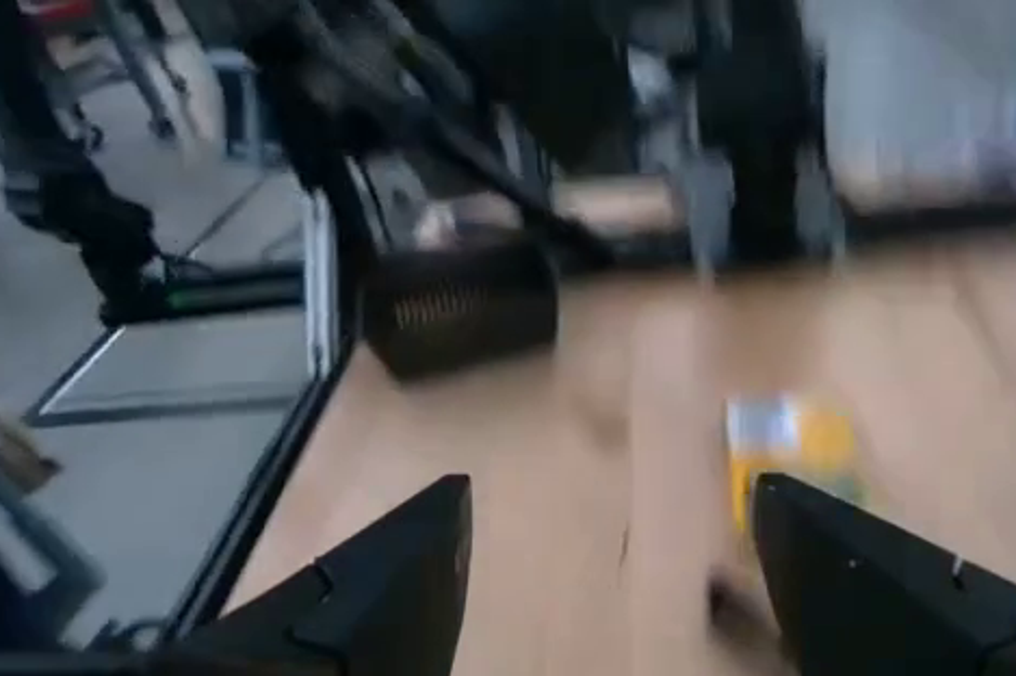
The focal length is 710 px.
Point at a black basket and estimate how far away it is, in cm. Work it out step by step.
Pixel: (484, 326)
Opposite edges: (362, 322), (556, 297)
Size in pixels = √((556 - 362)² + (322 - 297)²) = 196 px
Real size ≈ 15.4 cm
Depth = focal length · real size / size in pixels = 710 · 15.4 / 196 = 55.8 cm
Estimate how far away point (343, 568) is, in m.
0.073
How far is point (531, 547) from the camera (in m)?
0.401
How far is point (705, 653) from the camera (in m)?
0.333
